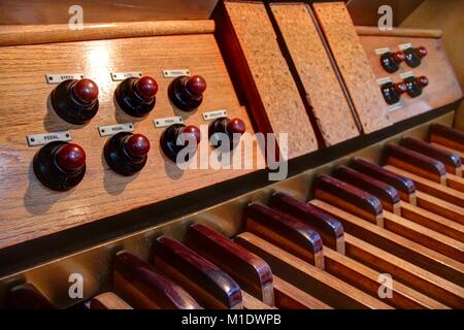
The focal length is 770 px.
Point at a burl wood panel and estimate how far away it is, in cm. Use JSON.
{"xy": [316, 72], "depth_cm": 116.8}
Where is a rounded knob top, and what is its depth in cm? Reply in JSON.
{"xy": [70, 157], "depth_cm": 81.9}
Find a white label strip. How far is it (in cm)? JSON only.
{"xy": [47, 138], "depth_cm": 85.0}
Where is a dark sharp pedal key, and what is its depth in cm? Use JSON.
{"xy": [197, 274], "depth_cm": 88.3}
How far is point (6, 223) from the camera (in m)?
0.804
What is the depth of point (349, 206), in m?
1.127
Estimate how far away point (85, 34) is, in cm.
91.3
